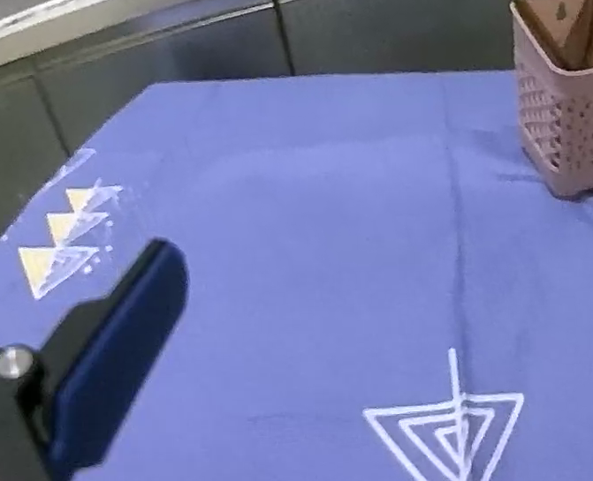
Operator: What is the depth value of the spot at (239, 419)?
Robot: 12.0 inches
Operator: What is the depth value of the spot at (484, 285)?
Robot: 12.8 inches
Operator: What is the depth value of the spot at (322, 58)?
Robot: 30.8 inches
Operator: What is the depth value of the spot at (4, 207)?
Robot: 33.4 inches
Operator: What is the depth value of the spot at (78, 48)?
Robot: 28.3 inches
